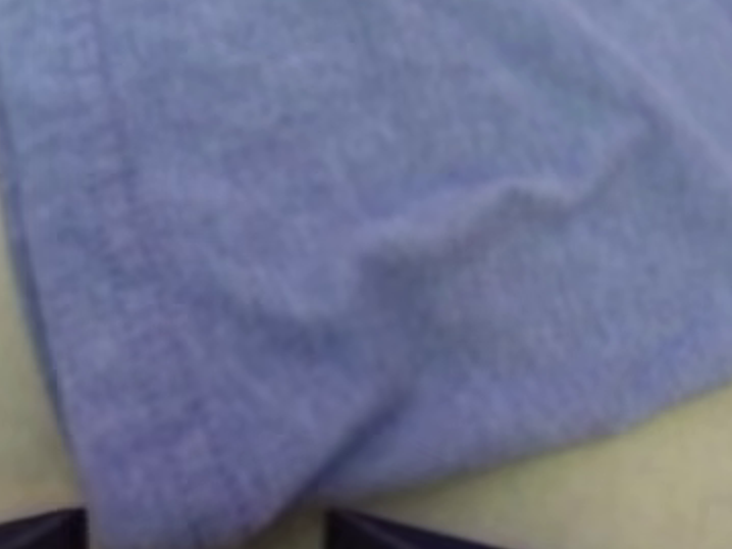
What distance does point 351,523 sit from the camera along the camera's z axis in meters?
0.10

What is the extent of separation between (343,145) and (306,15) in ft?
0.11

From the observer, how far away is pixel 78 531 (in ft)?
0.32

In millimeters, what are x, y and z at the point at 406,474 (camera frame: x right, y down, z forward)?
(9, 38, 132)

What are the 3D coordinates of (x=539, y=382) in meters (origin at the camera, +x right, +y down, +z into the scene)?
(0.038, 0.022, 0.146)

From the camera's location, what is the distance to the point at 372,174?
0.14 m

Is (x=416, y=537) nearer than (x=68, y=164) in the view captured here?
Yes

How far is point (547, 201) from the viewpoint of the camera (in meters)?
0.15

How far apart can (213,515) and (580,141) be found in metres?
0.12

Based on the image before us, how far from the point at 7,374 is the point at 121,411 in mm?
23

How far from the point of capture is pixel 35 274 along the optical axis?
120 millimetres

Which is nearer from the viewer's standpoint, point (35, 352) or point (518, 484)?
point (35, 352)

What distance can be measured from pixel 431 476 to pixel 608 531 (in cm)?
4.7

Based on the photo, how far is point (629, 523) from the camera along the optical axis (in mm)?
147

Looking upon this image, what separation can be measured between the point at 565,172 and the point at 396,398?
6.6cm

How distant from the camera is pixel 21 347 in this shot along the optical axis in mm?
118

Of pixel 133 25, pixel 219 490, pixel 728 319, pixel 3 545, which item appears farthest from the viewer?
pixel 728 319

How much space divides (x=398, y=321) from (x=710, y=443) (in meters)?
0.09

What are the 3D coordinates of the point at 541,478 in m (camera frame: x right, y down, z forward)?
(0.039, 0.042, 0.142)

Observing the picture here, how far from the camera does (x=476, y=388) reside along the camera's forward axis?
0.462 ft

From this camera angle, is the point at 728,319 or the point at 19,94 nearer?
the point at 19,94

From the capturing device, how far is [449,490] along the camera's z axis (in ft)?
0.45

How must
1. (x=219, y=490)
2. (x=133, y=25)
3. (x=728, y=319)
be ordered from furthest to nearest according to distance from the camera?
(x=728, y=319)
(x=133, y=25)
(x=219, y=490)
